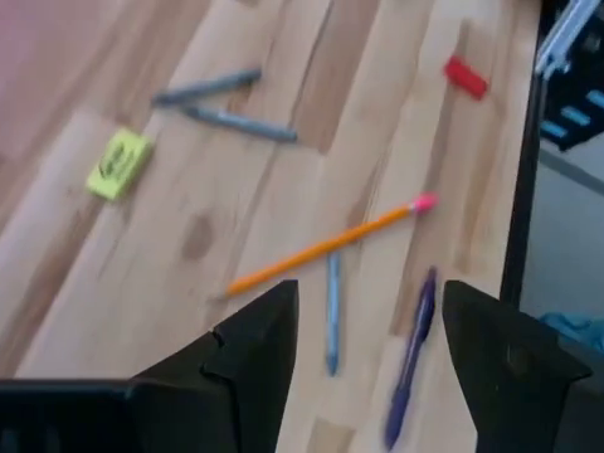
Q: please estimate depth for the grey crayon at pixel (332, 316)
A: around 29.5 centimetres
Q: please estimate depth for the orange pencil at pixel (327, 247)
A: around 30.6 centimetres
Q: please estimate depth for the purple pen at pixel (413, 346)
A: around 30.5 centimetres
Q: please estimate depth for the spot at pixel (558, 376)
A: around 5.7 centimetres
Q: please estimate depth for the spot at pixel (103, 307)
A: around 26.6 centimetres
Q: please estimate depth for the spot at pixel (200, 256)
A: around 28.8 centimetres
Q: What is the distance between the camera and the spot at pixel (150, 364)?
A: around 26.4 centimetres
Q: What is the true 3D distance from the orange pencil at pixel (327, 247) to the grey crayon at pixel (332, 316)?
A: around 5.1 centimetres
